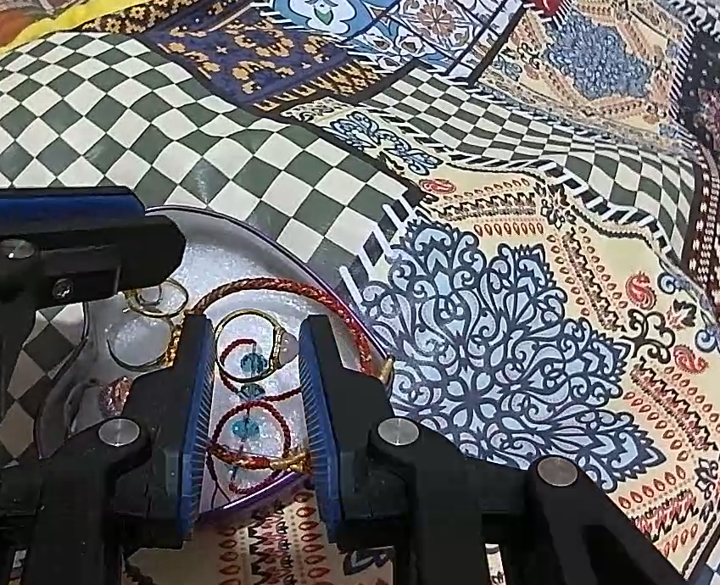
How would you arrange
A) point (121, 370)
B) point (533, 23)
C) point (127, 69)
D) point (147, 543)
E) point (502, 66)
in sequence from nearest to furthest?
point (147, 543) → point (121, 370) → point (127, 69) → point (502, 66) → point (533, 23)

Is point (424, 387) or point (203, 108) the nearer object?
point (424, 387)

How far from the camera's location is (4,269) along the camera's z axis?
0.261ft

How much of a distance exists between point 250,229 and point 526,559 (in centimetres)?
12.8

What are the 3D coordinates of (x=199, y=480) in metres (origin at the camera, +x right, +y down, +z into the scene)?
(-0.025, 0.032, 0.081)

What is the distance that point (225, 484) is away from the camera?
0.13m

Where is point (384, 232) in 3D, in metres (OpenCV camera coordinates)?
(0.009, -0.022, 0.192)

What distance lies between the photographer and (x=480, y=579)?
0.06 metres

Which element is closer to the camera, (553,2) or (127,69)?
(127,69)

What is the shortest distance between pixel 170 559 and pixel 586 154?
0.26 m

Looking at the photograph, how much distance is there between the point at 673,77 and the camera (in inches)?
16.98

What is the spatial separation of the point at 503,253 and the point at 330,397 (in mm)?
127

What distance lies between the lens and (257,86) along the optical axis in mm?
247

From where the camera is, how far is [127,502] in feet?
0.23

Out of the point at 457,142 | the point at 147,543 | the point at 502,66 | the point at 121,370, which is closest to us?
the point at 147,543

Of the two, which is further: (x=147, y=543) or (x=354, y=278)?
(x=354, y=278)

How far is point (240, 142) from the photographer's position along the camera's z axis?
0.668 ft

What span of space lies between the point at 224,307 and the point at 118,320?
0.03 meters

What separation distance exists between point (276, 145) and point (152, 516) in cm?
16.7

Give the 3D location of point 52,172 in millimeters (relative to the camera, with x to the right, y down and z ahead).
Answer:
(-125, -47, 183)

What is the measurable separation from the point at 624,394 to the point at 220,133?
0.20 m

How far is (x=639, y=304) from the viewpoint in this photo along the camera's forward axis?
0.21m

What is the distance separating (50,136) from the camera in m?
0.19
